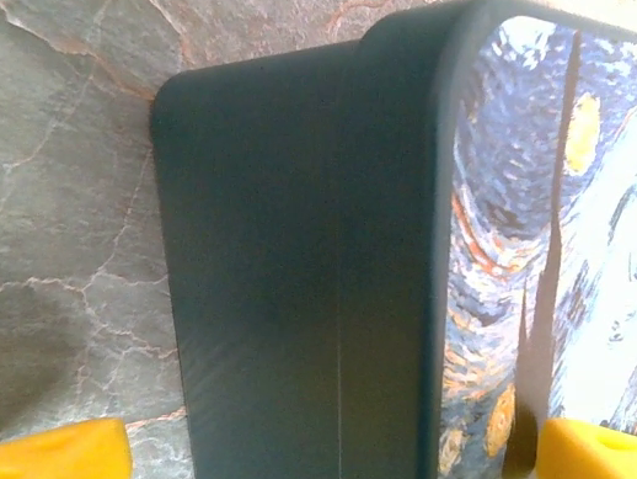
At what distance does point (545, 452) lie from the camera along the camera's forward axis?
0.087 metres

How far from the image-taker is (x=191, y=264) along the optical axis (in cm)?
10.0

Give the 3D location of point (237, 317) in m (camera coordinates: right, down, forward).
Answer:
(-0.015, 0.014, 0.090)

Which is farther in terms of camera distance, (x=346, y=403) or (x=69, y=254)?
(x=69, y=254)

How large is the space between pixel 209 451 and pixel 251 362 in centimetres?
3.9

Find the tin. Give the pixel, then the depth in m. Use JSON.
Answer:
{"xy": [268, 299], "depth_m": 0.081}

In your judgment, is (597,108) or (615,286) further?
(615,286)

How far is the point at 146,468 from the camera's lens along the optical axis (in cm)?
11.7

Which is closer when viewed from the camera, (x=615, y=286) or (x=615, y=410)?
(x=615, y=286)

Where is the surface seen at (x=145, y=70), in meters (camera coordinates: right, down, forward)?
(-0.036, -0.035, 0.103)

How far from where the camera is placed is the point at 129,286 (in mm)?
108

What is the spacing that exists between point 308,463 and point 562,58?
0.240ft

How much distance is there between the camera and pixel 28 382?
0.096 metres

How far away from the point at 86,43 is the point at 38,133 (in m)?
0.020

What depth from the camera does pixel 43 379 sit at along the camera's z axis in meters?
0.098

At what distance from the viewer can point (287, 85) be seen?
68mm

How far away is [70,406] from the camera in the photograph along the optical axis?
0.102m

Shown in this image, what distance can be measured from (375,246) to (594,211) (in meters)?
0.049
